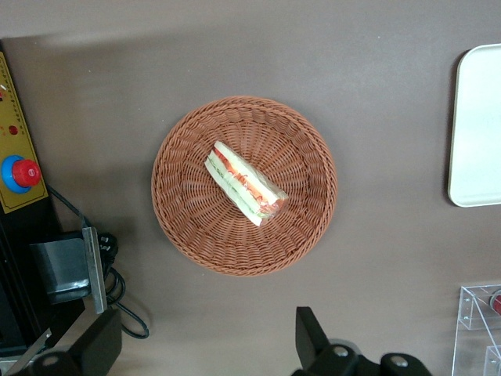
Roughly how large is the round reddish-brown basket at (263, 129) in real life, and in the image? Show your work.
Actual size ≈ 28.7 cm
Opposite edges: (152, 186), (336, 186)
Size in pixels = 336 − 152 = 184 px
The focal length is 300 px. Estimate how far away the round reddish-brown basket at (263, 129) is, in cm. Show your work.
Depth = focal length × actual size / size in pixels = 300 × 28.7 / 184 = 46.8 cm
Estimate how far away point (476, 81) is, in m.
0.490
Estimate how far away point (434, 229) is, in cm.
55.9
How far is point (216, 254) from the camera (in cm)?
52.7
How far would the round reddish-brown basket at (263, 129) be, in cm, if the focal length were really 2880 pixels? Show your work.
Depth = focal length × actual size / size in pixels = 2880 × 28.7 / 184 = 449.2 cm
